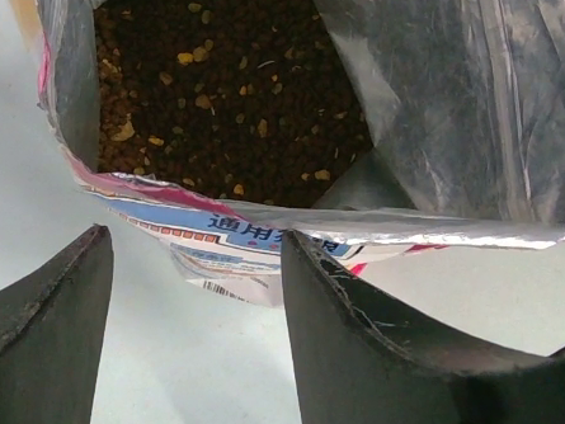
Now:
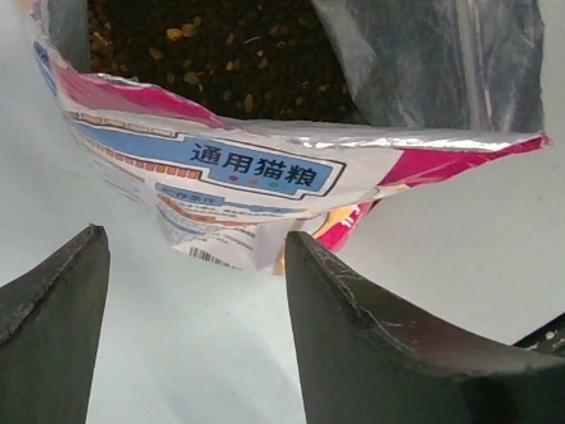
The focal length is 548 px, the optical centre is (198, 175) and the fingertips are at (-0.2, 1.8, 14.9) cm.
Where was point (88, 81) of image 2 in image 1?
[103, 180]
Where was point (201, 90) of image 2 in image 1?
[213, 115]
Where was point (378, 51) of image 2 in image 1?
[403, 99]
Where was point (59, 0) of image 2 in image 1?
[66, 67]
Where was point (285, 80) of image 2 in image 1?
[300, 106]
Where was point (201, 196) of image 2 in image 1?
[218, 255]
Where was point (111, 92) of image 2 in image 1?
[126, 189]
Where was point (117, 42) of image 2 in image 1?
[126, 68]
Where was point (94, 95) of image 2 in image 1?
[108, 187]
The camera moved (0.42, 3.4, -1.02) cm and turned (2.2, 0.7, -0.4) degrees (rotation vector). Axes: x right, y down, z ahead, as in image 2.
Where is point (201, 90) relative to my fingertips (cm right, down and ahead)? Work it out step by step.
Same point in image 1: (213, 115)
Lens distortion: small
Corrected for the turn = (213, 115) rotated by (-2.2, -0.7, 0.4) degrees = (207, 136)
Parallax in y = 136 − 90 = 46 px
Pixels from centre = 136 − 175 = -39 px
Depth = (focal length × move down − pixels from centre × move ahead) / parallax = (548 × 3.4 − (-39) × (-1.02)) / 46 = (1863.2 − 39.78) / 46 = 1823.42 / 46 = 39.6 cm
Right of the camera = (x − centre x) × depth / focal length = (201 − 198) × 39.6 / 548 = 0.2 cm
Down from the camera = (y − centre y) × depth / focal length = (90 − 175) × 39.6 / 548 = -6.1 cm
Offset = (right, down, depth) − fingertips = (0.2, -6.1, 39.6) − (-0.2, 1.8, 14.9) = (0.4, -7.9, 24.7) cm
Between the fingers? no
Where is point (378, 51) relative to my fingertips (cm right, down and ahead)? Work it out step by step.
Same point in image 1: (403, 99)
Lens distortion: small
Corrected for the turn = (403, 99) rotated by (-2.2, -0.7, 0.4) degrees = (395, 122)
Parallax in y = 122 − 51 = 71 px
Pixels from centre = 122 − 175 = -53 px
Depth = (focal length × move down − pixels from centre × move ahead) / parallax = (548 × 3.4 − (-53) × (-1.02)) / 71 = (1863.2 − 54.06) / 71 = 1809.14 / 71 = 25.5 cm
Right of the camera = (x − centre x) × depth / focal length = (378 − 198) × 25.5 / 548 = 8.4 cm
Down from the camera = (y − centre y) × depth / focal length = (51 − 175) × 25.5 / 548 = -5.8 cm
Offset = (right, down, depth) − fingertips = (8.4, -5.8, 25.5) − (-0.2, 1.8, 14.9) = (8.6, -7.6, 10.6) cm
Between the fingers? no
